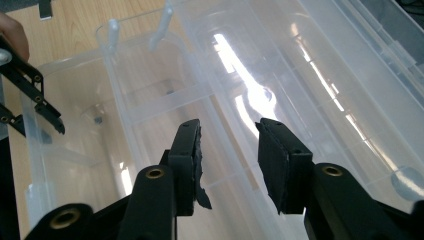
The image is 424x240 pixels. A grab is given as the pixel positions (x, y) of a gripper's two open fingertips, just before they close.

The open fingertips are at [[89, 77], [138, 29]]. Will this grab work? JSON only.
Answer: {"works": true}

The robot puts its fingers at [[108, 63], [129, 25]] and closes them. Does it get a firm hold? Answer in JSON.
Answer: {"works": true}

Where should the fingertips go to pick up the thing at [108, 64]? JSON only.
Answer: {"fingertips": [[91, 82], [130, 32]]}

